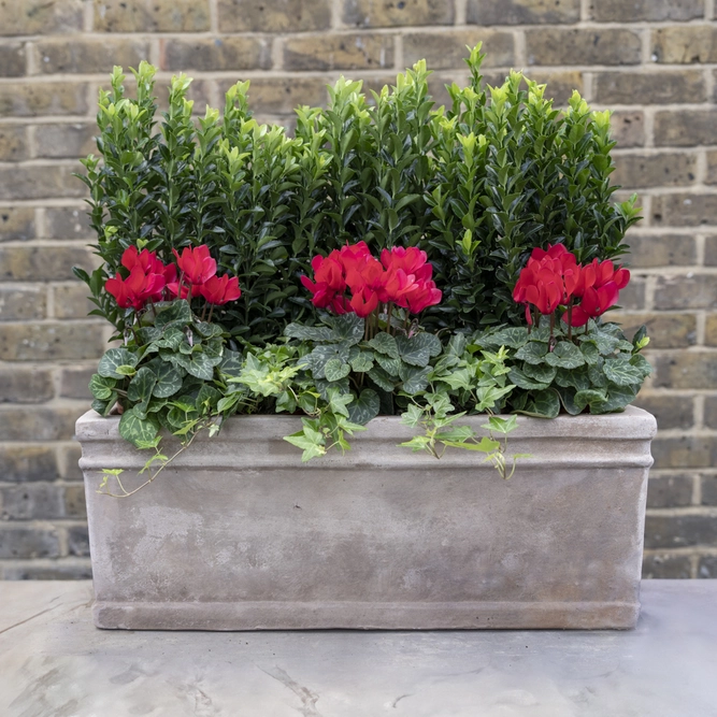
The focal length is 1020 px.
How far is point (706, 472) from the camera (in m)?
1.63
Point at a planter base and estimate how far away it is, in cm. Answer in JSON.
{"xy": [363, 614], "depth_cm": 115.6}
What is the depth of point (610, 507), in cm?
114.1
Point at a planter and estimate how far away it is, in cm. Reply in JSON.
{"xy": [374, 531], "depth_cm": 114.6}
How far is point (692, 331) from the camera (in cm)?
160.6
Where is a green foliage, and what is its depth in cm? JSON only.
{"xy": [352, 191], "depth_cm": 131.7}
